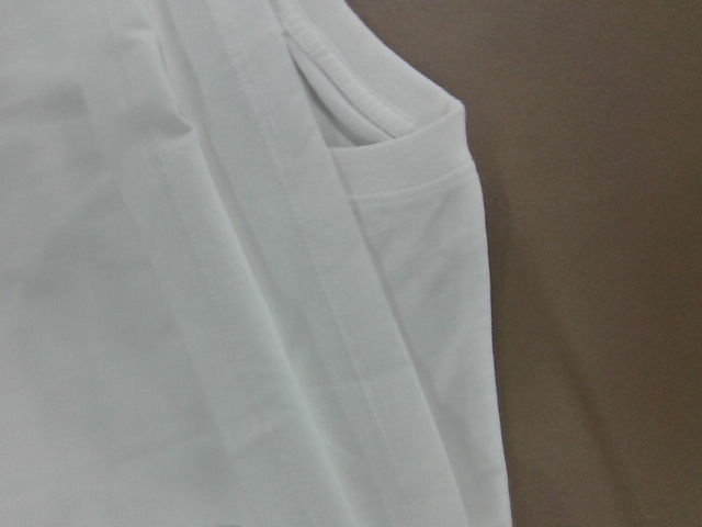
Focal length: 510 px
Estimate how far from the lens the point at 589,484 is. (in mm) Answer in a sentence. Seen from the camera, the point at 589,484 lies at a depth of 198 mm.
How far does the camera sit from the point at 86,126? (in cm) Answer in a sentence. The point at 86,126 lies at roughly 21.8 cm from the camera.
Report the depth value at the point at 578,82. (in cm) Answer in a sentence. The point at 578,82 sits 20.6 cm from the camera.
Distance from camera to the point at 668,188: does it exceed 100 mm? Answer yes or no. yes
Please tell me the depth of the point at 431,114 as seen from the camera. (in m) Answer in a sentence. The point at 431,114 appears at a camera distance of 0.208 m.
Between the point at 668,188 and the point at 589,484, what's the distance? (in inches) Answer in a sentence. As the crow flies, the point at 668,188 to the point at 589,484 is 4.8 in.
